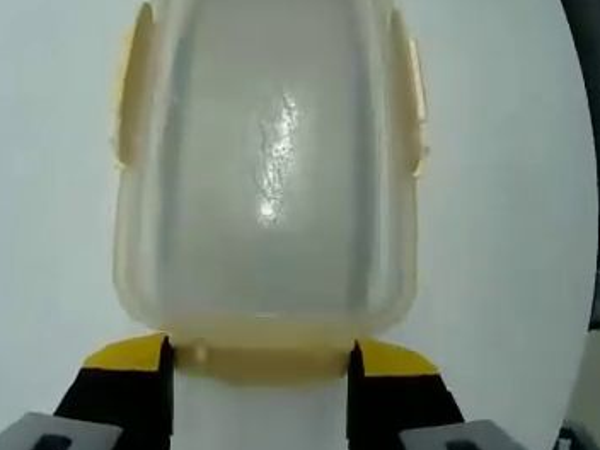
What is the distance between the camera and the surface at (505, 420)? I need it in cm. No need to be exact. Roughly 19 centimetres.
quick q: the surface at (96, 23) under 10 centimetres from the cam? No
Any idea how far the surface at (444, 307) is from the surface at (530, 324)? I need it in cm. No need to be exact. Somewhere around 7 centimetres.
